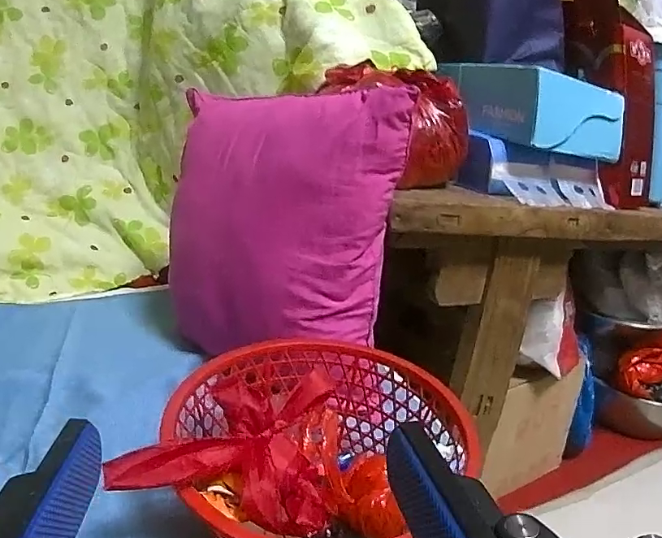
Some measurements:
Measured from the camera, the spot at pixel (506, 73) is 0.648 m away.
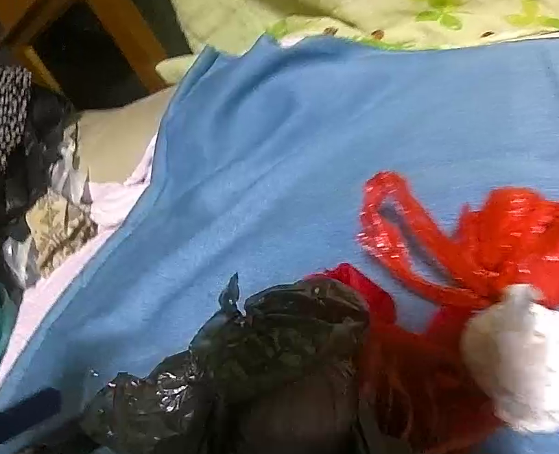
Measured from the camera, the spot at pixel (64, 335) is 0.371 m away.
